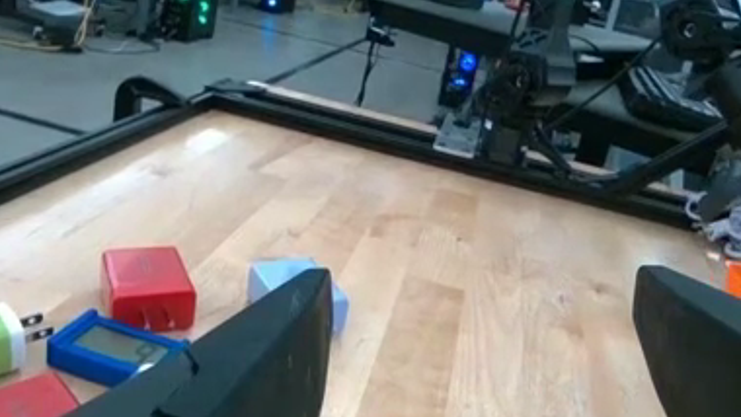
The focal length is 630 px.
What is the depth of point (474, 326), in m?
0.450
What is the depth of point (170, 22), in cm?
432.6
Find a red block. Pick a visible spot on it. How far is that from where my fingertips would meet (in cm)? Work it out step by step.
Where the fingertips would meet: at (481, 289), depth ≈ 11.0 cm
Red block: at (147, 285), depth ≈ 36.6 cm
Ahead = object depth - fingertip depth = 36.6 - 11.0 = 25.6 cm
Right of the fingertips ≈ -17.0 cm
Down from the fingertips ≈ 4.3 cm
Distance = sqrt(ahead^2 + right^2 + down^2) = sqrt(25.6^2 + (-17.0)^2 + 4.3^2) = 31.0 cm
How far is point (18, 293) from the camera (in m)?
0.375
